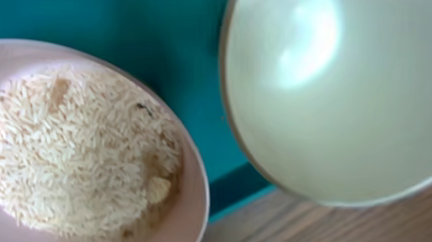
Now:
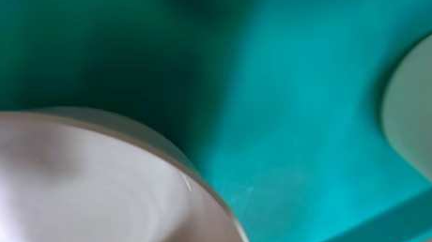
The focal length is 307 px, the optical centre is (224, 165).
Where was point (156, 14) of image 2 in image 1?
out of view
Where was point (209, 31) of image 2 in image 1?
out of view
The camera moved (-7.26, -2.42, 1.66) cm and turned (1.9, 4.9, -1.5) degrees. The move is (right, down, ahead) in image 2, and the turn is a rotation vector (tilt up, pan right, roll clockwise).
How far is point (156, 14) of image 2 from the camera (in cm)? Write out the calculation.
Same point in image 1: out of view, so can't triangulate
Depth by eye ~ 10.1 cm
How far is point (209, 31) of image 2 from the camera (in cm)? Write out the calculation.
Same point in image 1: out of view, so can't triangulate
Depth by eye ~ 10.6 cm
